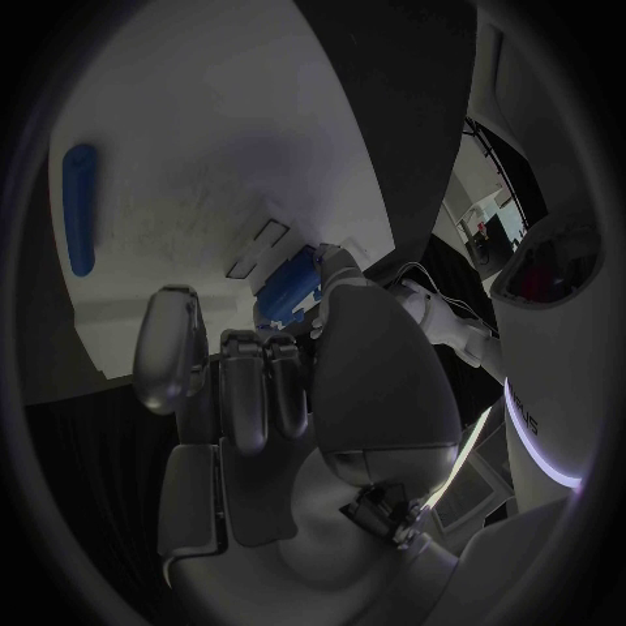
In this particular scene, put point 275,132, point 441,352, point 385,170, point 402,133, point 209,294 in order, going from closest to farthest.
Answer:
point 275,132, point 402,133, point 385,170, point 209,294, point 441,352

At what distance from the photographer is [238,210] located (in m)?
0.09

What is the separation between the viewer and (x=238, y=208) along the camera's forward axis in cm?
9.3

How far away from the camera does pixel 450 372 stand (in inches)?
37.12

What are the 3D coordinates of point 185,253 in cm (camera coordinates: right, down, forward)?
(-8.2, -3.2, 9.8)

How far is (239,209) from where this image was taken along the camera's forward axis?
9.4cm

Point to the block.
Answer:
(290, 294)

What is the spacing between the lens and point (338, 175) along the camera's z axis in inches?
4.21

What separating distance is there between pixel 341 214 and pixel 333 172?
0.05 meters

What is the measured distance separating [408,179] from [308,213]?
0.372 feet

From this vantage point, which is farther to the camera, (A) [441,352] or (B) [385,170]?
(A) [441,352]

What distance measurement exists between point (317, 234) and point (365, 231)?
0.248 feet

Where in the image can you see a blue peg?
[81, 209]

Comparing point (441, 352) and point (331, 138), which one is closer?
point (331, 138)

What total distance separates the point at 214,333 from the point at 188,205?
17.3 centimetres

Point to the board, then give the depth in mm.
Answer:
(196, 144), 51 mm

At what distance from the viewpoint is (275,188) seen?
95 millimetres

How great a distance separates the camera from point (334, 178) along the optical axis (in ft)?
0.35

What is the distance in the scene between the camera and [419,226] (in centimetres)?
27.0

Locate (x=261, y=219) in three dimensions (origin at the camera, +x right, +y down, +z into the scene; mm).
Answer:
(-29, -46, 101)
